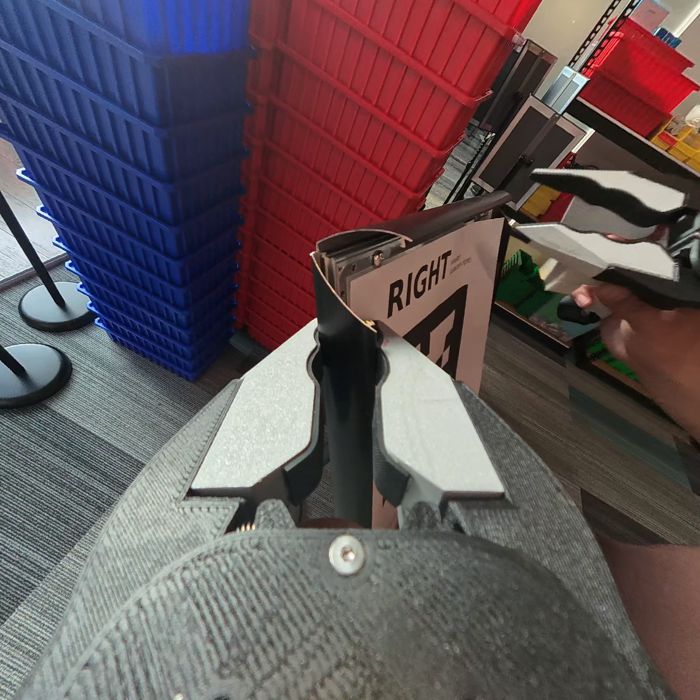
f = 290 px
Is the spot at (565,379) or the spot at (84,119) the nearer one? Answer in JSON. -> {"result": "spot at (84,119)"}
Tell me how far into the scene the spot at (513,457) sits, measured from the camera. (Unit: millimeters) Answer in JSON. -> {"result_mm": 70}
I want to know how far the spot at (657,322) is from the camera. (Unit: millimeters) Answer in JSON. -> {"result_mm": 234}
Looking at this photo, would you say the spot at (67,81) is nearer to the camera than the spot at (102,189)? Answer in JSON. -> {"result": true}
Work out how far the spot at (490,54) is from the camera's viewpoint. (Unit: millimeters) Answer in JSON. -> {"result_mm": 493}
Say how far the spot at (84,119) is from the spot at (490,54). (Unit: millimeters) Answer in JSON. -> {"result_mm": 708}
